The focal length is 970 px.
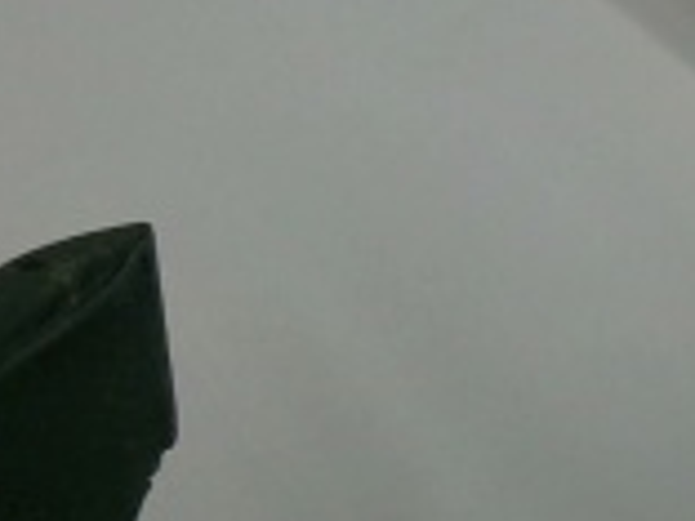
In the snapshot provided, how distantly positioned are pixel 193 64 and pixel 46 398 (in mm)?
182

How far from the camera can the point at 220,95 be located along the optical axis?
0.240 metres

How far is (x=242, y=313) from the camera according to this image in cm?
20.3

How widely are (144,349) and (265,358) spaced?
0.362 feet

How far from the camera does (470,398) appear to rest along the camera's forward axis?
189 mm

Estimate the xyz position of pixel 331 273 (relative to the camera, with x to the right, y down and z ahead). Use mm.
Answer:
(-2, 3, 208)

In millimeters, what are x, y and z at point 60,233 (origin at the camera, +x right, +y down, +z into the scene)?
(-58, -6, 217)

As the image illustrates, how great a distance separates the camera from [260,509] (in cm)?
17.9

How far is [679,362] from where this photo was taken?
19.0 centimetres

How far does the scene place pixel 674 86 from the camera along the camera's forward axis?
236 millimetres

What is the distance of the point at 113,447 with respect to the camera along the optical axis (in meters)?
0.083

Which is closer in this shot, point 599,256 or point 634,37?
point 599,256

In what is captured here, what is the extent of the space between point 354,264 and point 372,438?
40 millimetres

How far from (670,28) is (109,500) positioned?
0.213 meters

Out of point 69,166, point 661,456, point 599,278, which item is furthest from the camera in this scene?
point 69,166

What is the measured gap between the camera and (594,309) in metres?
0.199

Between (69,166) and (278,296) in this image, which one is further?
(69,166)

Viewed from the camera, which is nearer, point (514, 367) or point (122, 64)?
point (514, 367)

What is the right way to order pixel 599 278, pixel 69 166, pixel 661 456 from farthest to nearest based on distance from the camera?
pixel 69 166 > pixel 599 278 > pixel 661 456

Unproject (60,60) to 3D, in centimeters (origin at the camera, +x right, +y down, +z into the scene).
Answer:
(-6.7, -4.9, 24.9)

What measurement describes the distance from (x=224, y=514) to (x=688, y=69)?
0.514 ft

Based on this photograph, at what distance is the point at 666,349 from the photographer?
19.2 centimetres

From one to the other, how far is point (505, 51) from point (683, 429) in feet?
0.366
